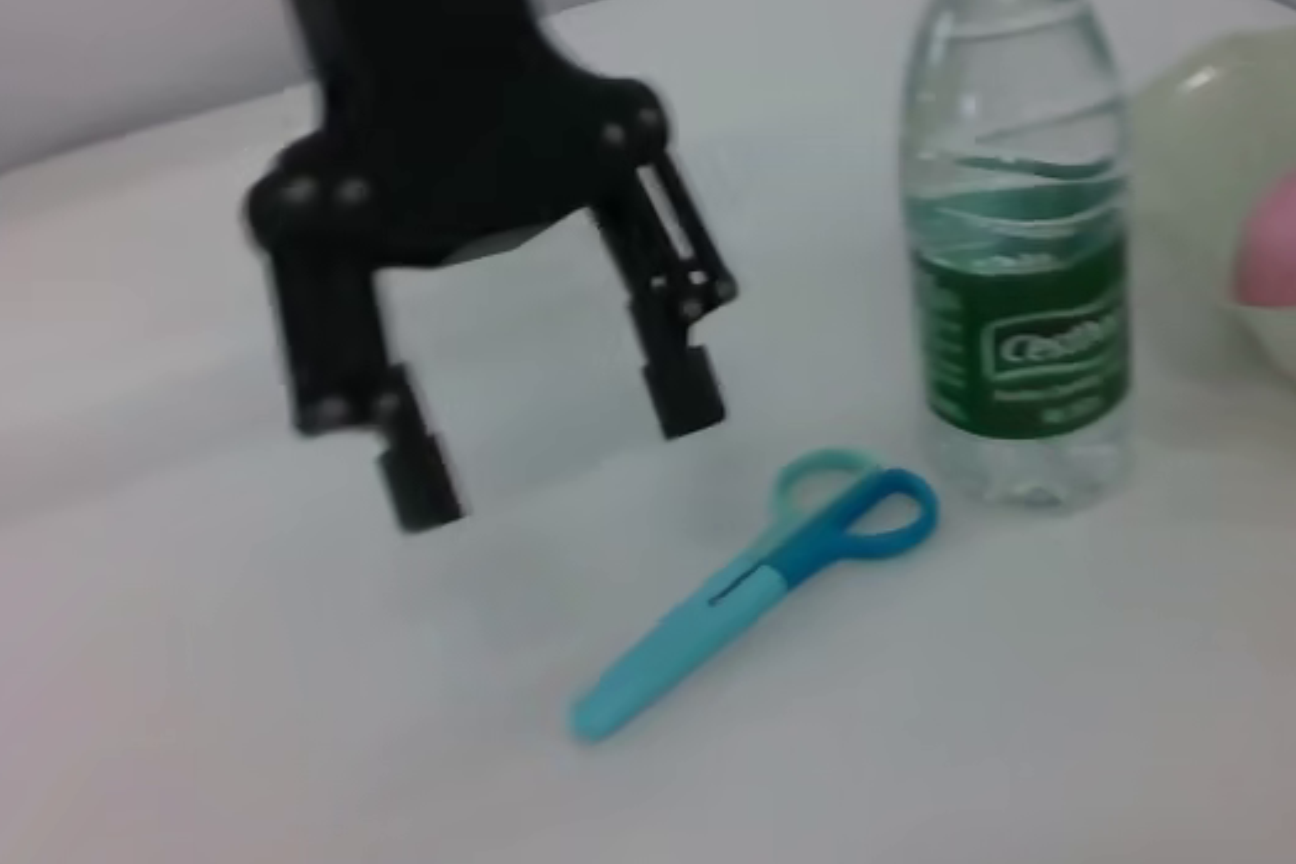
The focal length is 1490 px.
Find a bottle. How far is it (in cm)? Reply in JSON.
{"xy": [1013, 134], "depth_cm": 34.9}
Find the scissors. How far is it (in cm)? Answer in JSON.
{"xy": [803, 541], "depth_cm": 41.3}
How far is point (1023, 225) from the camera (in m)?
0.358
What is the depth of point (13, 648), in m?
0.444
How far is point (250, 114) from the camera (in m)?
0.772
